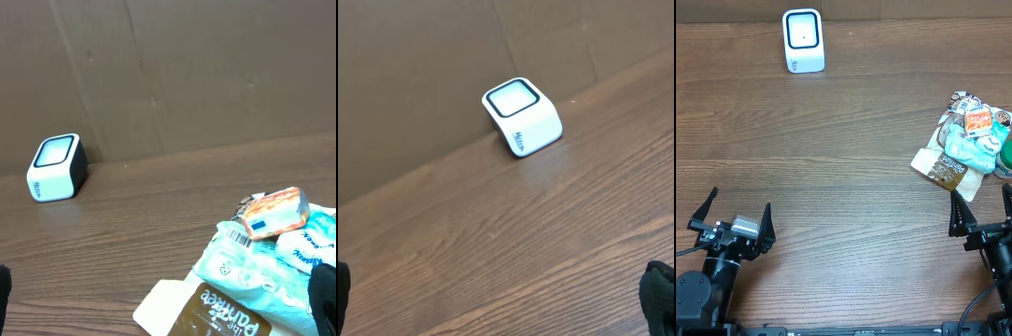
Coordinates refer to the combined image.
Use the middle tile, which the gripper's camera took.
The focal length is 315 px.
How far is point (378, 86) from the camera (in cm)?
57.6
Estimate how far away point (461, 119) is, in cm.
62.7
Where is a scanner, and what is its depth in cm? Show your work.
Position in the image: (521, 118)
Edge pixels: (497, 130), (549, 99)
Apparent size = √((549 - 497)² + (130 - 99)²) = 61 px
True size ≈ 9.4 cm
Distance from the camera = focal length · true size / apparent size = 315 · 9.4 / 61 = 48.5 cm
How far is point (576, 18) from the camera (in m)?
0.573
